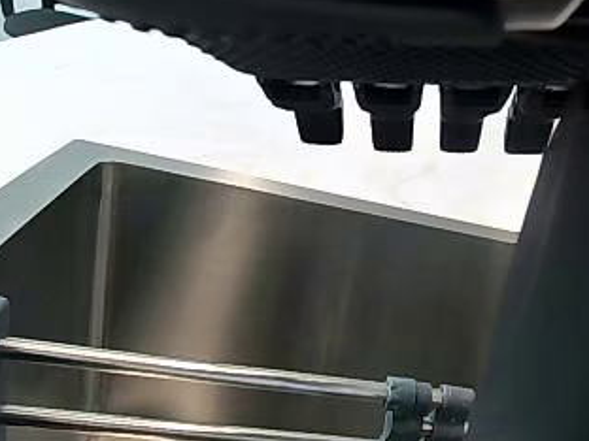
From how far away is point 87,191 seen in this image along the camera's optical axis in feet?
1.13

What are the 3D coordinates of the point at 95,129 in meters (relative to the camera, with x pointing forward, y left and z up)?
(0.425, 0.134, 0.064)

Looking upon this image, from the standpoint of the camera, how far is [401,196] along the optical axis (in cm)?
44.0

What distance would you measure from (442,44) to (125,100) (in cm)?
47.3

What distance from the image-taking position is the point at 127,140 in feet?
1.38

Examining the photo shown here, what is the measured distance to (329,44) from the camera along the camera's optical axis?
6.2cm

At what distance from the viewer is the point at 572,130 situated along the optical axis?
5.9 centimetres

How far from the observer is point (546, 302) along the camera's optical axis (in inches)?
2.28

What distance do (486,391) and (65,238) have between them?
0.28 metres

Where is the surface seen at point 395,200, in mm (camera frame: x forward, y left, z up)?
(429, -77, 16)

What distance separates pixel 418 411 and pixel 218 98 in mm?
435

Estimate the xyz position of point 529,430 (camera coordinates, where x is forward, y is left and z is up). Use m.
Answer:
(0.059, -0.026, -0.023)

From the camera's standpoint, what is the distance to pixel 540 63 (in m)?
0.06

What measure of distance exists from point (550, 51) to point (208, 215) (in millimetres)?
319

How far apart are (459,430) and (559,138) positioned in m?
0.17

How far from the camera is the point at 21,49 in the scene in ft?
1.84

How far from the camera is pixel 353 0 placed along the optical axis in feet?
0.17
